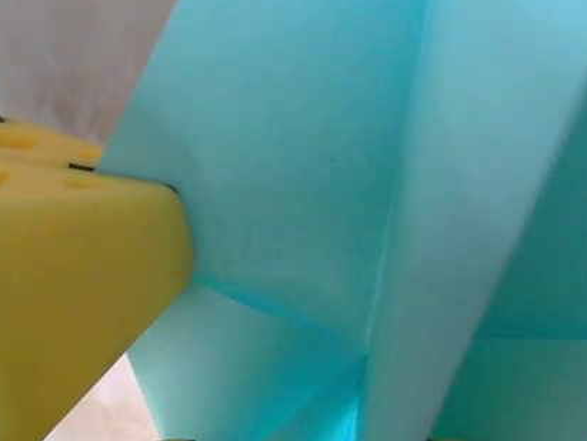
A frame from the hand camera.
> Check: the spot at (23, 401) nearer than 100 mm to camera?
yes
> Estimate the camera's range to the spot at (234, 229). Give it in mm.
88 mm
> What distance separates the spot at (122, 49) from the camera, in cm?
13.8 cm
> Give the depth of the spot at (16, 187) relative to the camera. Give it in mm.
70 mm
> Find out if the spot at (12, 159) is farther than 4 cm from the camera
yes
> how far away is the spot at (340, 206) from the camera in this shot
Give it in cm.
8.7 cm
